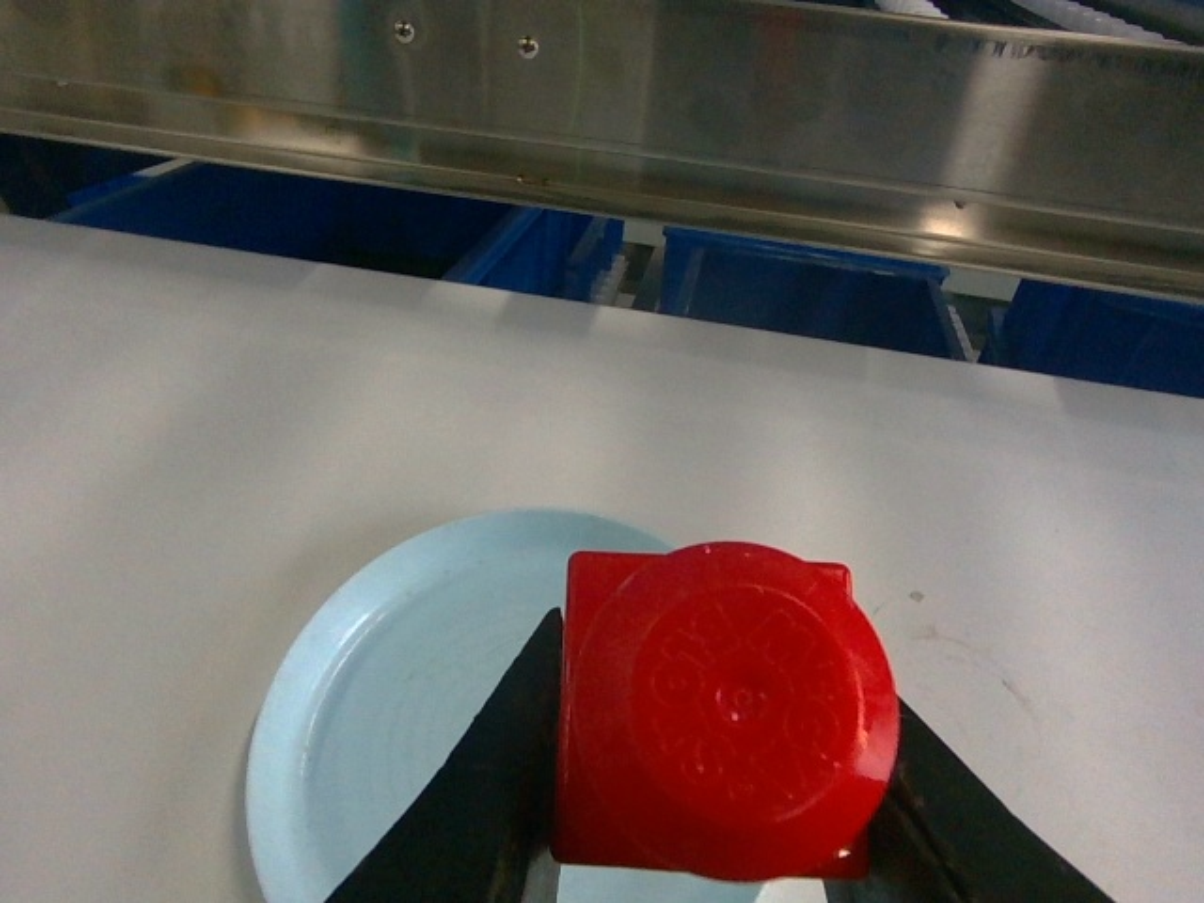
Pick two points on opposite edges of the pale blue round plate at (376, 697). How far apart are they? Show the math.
True size ≈ 15.6 cm
Endpoints: (249, 829), (557, 512)
Apparent size = √((557 − 249)² + (829 − 512)²) = 442 px
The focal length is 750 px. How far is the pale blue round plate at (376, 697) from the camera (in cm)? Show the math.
Distance from the camera = focal length × true size / apparent size = 750 × 15.6 / 442 = 26.5 cm
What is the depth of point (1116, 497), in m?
0.371
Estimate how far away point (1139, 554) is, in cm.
34.7
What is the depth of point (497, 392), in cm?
40.1
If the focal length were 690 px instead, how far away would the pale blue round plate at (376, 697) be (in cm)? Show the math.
Distance from the camera = focal length × true size / apparent size = 690 × 15.6 / 442 = 24.4 cm
